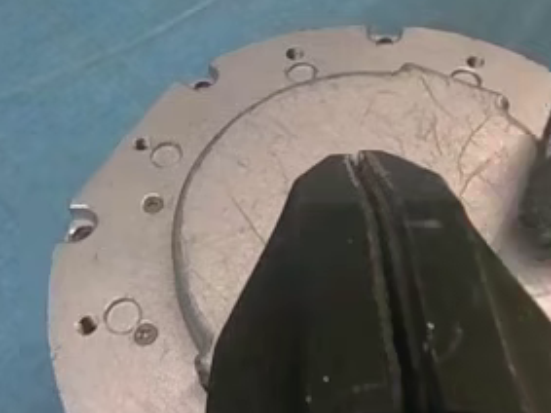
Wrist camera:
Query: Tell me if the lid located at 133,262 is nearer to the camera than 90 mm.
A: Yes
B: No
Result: B: No
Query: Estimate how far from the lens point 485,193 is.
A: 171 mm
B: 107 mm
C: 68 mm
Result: B: 107 mm
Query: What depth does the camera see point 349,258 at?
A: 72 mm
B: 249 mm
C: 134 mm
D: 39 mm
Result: A: 72 mm
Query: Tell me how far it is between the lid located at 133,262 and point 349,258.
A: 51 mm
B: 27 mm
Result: A: 51 mm
